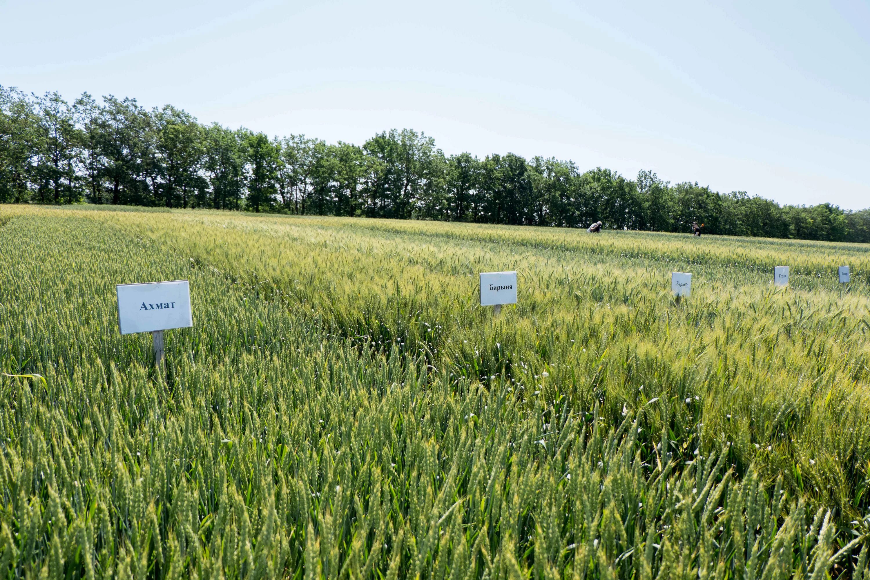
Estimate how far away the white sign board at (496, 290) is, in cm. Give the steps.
Endpoints: (480, 288), (517, 288)
Actual span ~ 22.7 cm
Span in the image = 517 - 480 = 37 px
Focal length ~ 440 px
Distance from the camera = focal length * actual span / span in the image = 440 * 22.7 / 37 = 269.9 cm
